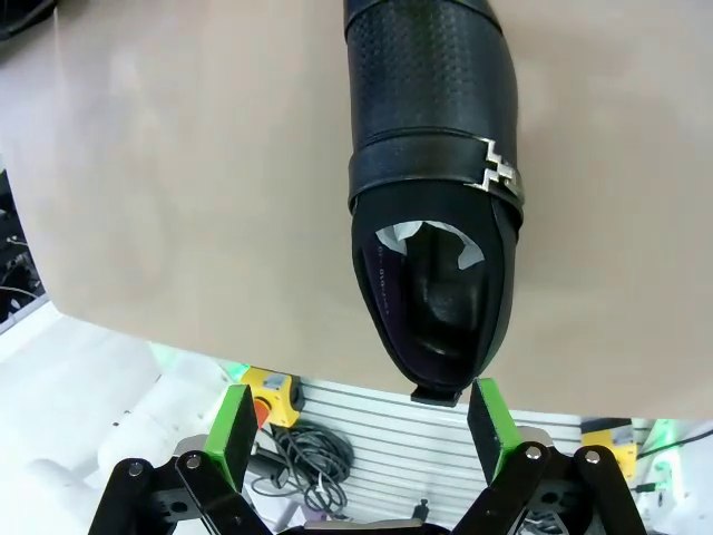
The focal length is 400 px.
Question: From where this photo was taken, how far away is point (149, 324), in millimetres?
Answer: 433

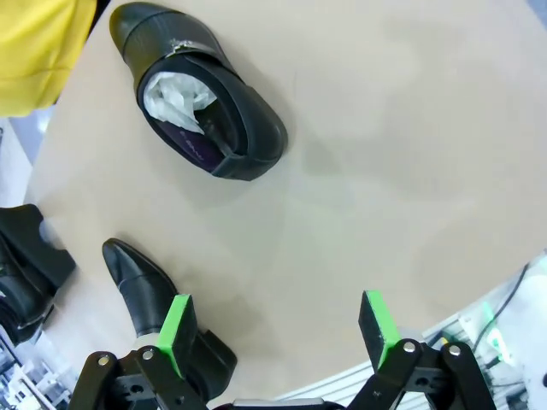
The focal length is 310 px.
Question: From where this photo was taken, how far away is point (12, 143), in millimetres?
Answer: 1819

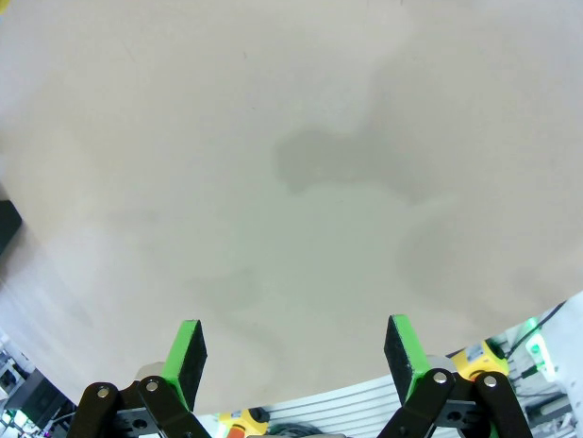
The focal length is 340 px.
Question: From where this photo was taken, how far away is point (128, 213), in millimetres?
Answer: 312

